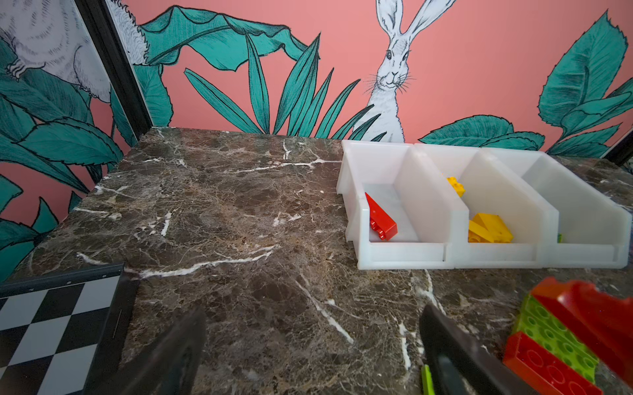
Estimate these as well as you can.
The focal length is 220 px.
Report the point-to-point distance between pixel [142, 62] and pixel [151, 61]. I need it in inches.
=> Roughly 0.6 inches.
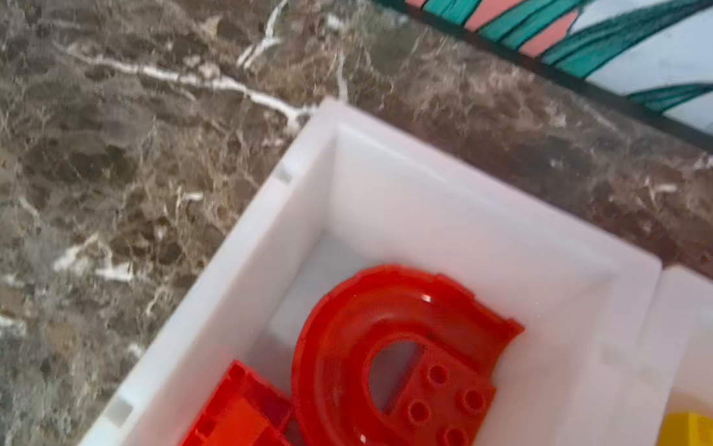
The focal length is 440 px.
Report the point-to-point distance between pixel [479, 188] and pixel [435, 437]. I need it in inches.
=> Roughly 3.6 inches.
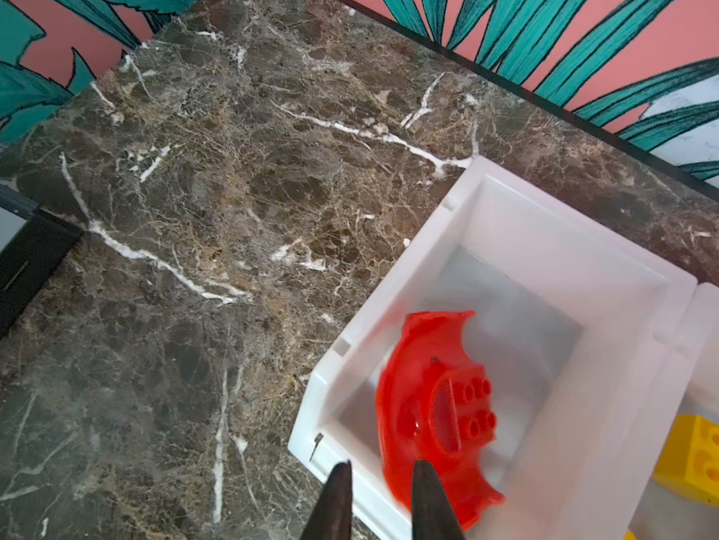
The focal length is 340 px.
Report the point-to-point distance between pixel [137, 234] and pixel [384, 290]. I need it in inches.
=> Roughly 9.1 inches.
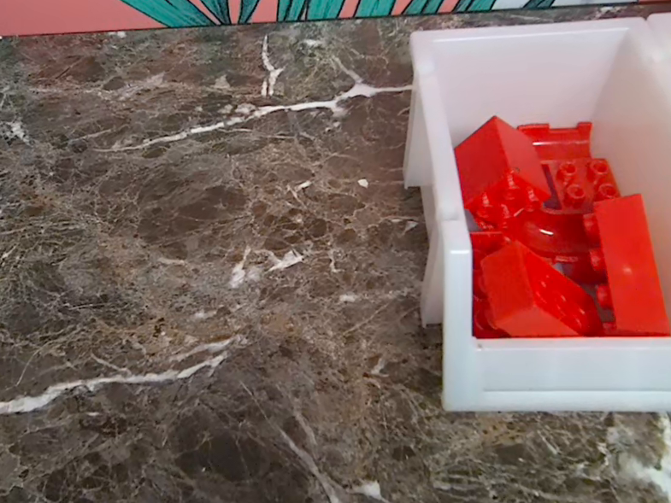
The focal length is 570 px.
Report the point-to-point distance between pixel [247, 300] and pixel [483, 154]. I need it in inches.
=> Roughly 5.7 inches.
